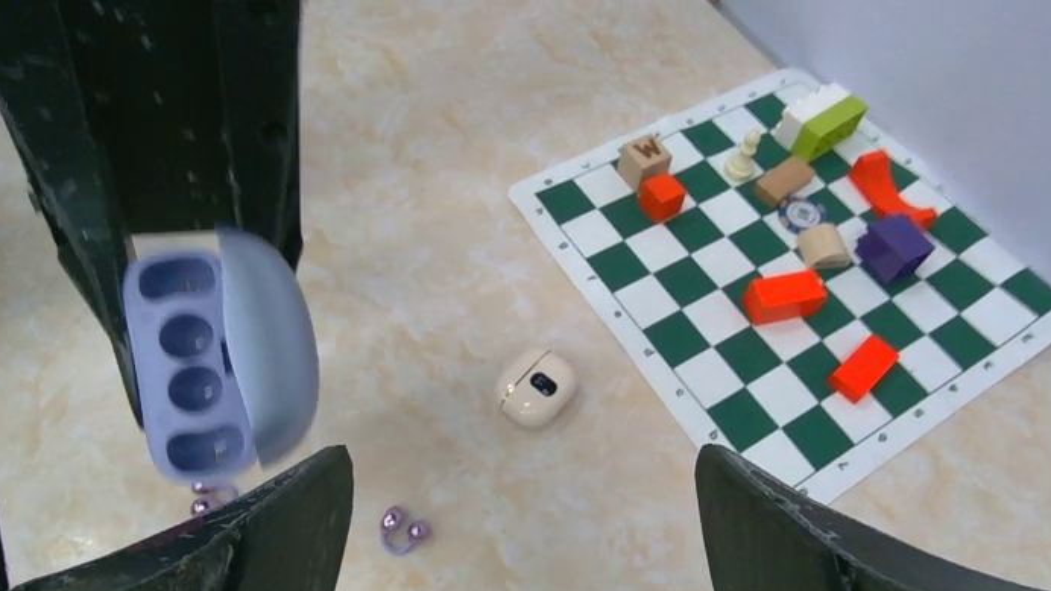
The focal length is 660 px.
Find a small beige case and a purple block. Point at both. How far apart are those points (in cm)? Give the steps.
Small beige case: pixel (535, 385), depth ≈ 43.0 cm
Purple block: pixel (892, 245), depth ≈ 49.0 cm
Offset across the image ≈ 28.7 cm
Depth offset = 49.0 - 43.0 = 6.0 cm
Total distance = √(offset across the image² + depth offset²) = √(28.7² + 6.0²) = 29.3 cm
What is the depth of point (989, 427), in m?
0.459
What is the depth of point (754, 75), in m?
0.621
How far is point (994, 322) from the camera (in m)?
0.494
